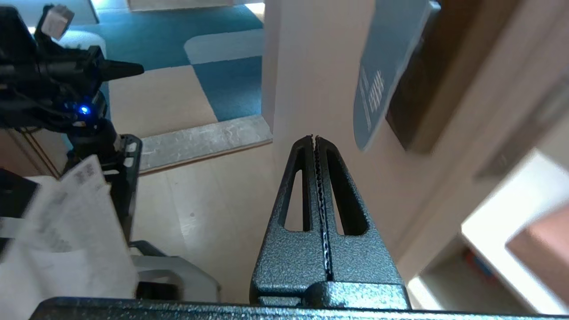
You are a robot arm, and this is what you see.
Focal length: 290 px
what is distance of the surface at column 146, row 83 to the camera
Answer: Around 1.83 m
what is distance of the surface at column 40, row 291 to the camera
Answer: Around 0.30 m
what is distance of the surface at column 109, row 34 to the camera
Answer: Around 2.32 m
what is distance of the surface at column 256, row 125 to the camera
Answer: Around 1.57 m
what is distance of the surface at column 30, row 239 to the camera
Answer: Around 0.29 m
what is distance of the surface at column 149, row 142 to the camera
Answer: Around 1.44 m
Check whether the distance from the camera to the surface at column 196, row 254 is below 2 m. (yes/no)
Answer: Yes
